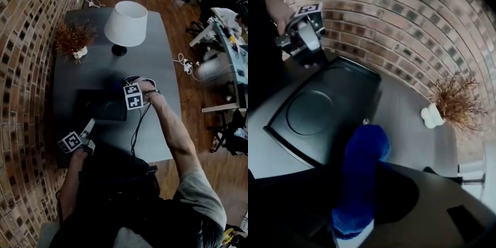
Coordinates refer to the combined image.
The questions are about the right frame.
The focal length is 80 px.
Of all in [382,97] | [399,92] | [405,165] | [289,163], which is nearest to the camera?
[289,163]

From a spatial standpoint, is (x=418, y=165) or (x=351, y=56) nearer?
(x=418, y=165)

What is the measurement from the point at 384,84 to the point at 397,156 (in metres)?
0.282

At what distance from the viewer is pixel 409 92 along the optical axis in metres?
0.391

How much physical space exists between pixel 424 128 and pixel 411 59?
37.3cm

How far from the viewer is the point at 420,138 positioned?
303 millimetres

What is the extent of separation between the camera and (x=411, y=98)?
37.7 cm

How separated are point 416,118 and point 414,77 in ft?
0.992

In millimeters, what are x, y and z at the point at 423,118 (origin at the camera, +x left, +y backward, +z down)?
(-229, -335, -25)

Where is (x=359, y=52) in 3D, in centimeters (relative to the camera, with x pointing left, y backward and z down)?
(5.5, -37.5, -42.9)

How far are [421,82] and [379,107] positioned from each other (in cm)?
42.1

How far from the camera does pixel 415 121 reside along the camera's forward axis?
323 mm

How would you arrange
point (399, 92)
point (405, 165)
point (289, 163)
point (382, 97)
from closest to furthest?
point (289, 163), point (405, 165), point (382, 97), point (399, 92)

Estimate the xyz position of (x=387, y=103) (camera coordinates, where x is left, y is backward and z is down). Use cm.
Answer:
(-5.8, -29.0, -7.4)

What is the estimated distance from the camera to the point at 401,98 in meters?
0.340

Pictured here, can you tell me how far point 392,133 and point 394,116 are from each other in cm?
6.5

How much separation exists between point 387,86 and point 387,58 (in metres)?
0.224

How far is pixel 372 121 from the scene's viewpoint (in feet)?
0.779

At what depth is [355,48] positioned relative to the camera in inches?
14.01

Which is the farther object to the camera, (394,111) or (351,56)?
(351,56)

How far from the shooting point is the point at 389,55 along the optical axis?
37.4cm

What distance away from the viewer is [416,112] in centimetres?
34.7

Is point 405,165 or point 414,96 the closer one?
point 405,165
